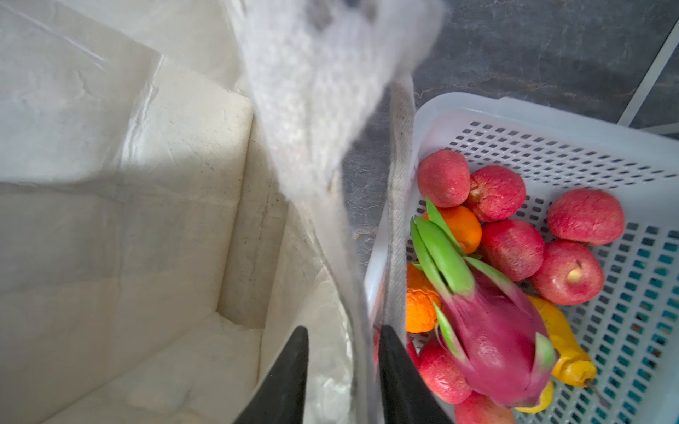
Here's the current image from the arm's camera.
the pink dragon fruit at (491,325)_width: 0.070 meters
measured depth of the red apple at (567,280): 0.235 meters
